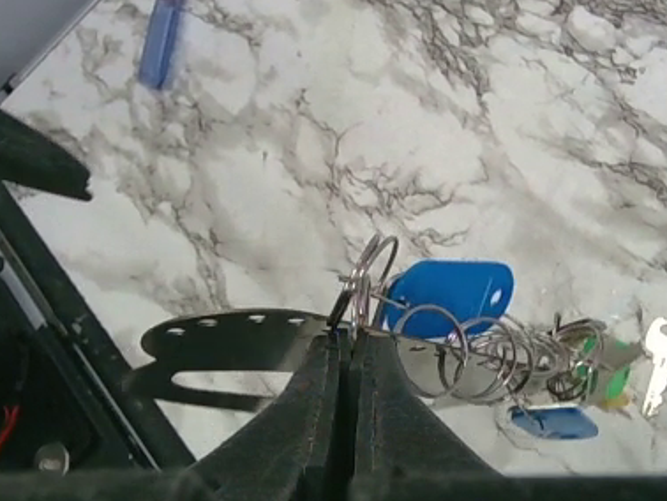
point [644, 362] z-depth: 0.346 m
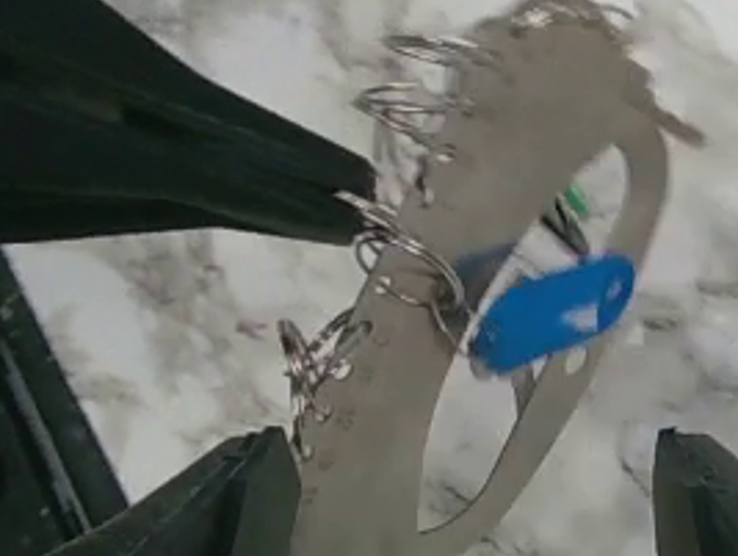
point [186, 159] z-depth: 0.192 m
